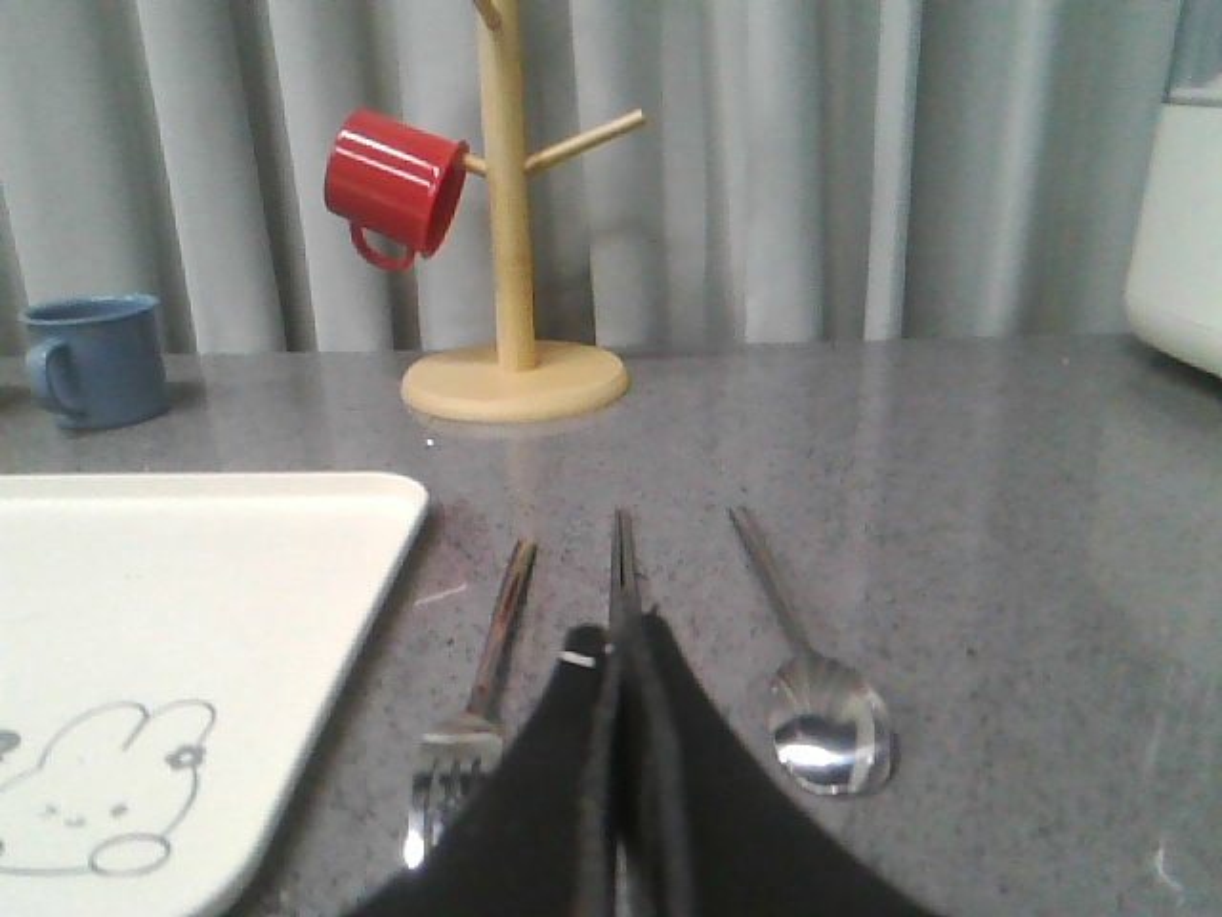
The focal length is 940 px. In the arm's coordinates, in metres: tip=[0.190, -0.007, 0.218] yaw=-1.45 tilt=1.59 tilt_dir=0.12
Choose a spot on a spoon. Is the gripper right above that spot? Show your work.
Spoon: at (829, 725)
Going straight down, the gripper lands: below the image
Gap right in the image ~ 0.056 m
Gap up in the image ~ 0.142 m
Image right, in the arm's axes = (cos(yaw), sin(yaw)) = (cos(-1.45), sin(-1.45)) = (0.121, -0.993)
Image up, in the arm's axes = (-sin(yaw), cos(yaw)) = (0.993, 0.121)
Move = gap right * image right + gap up * image up = 0.056 * (0.121, -0.993) + 0.142 * (0.993, 0.121) = (0.148, -0.038) m
Goal = tip + move = (0.190, -0.007) + (0.148, -0.038) = (0.338, -0.045) m
Length of the move = sqrt(0.148**2 + (-0.038)**2) = 0.153 m
Lined up (within 0.02 m)? 0.153 >= 0.02, so no
